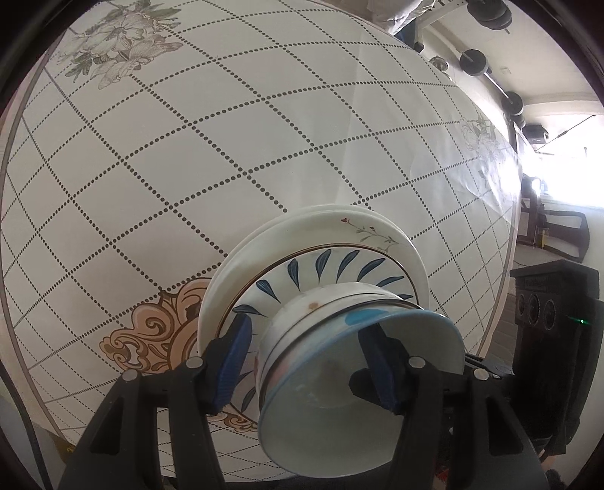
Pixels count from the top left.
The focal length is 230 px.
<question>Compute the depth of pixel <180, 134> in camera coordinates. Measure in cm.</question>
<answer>Somewhere near 14.0 cm.</answer>
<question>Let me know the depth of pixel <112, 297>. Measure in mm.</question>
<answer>I'd say 144 mm.</answer>
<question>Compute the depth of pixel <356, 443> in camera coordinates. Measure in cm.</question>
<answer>I'd say 11.3 cm.</answer>
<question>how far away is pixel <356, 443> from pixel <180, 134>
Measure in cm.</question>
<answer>approx 25.3 cm</answer>
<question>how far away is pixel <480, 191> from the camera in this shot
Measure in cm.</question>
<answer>It's about 25.6 cm away.</answer>
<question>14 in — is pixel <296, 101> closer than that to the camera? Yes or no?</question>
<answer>yes</answer>
